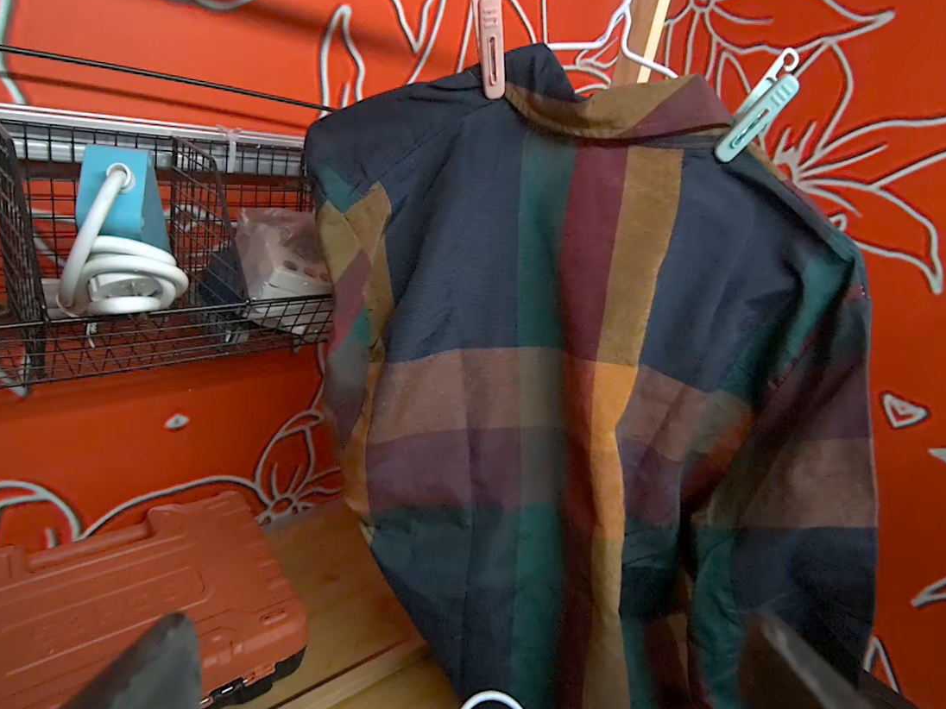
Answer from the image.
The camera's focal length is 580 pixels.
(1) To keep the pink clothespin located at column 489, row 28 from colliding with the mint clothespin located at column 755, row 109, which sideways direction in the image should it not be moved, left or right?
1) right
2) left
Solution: 1
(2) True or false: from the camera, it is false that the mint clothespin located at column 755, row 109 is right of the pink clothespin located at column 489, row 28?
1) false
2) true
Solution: 1
